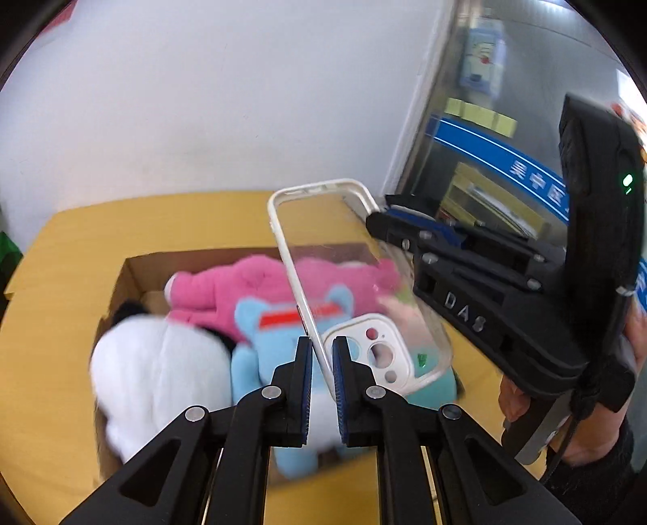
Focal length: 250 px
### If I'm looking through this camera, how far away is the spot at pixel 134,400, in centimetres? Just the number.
15.3

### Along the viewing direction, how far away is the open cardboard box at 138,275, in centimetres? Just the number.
35.1

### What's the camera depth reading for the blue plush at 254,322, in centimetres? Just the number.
23.1

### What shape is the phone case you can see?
Rectangular with rounded corners

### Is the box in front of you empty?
No, it isn't.

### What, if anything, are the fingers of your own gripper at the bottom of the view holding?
They don't appear to be holding anything.

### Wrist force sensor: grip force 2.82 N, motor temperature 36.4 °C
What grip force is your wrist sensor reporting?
2.82 N

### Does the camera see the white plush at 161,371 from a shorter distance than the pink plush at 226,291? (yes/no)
Yes

